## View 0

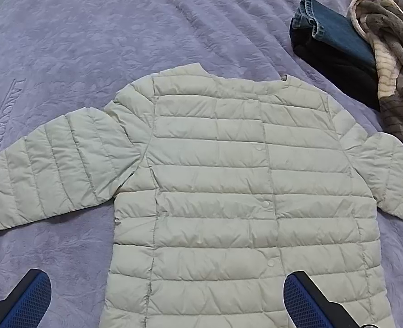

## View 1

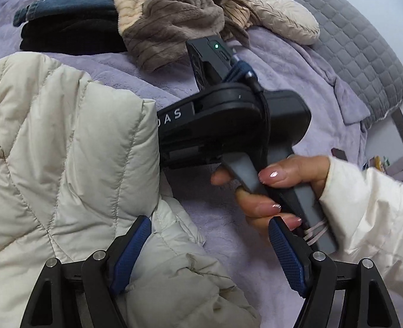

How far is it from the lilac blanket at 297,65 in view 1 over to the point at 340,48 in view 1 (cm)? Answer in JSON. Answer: {"result_cm": 40.6}
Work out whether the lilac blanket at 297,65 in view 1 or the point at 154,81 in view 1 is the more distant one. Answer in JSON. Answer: {"result": "lilac blanket at 297,65 in view 1"}
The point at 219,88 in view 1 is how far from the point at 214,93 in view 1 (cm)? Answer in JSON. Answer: {"result_cm": 0.4}
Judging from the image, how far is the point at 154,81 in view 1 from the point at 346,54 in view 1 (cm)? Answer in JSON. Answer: {"result_cm": 87.2}
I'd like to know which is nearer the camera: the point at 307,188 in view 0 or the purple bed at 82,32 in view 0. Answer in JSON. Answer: {"result": "point at 307,188 in view 0"}
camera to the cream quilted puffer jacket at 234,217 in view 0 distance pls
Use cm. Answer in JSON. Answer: {"result_cm": 37.1}
